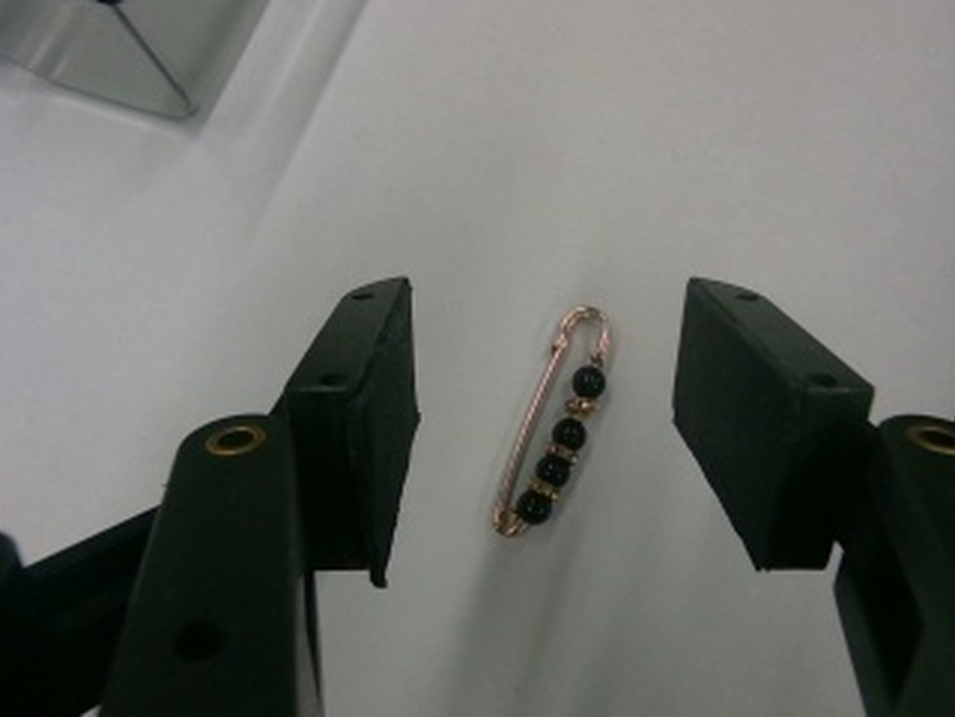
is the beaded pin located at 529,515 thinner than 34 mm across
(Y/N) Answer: Y.
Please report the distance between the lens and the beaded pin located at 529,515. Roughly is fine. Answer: Around 140 mm.
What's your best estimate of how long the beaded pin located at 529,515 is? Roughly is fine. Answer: Around 56 mm.
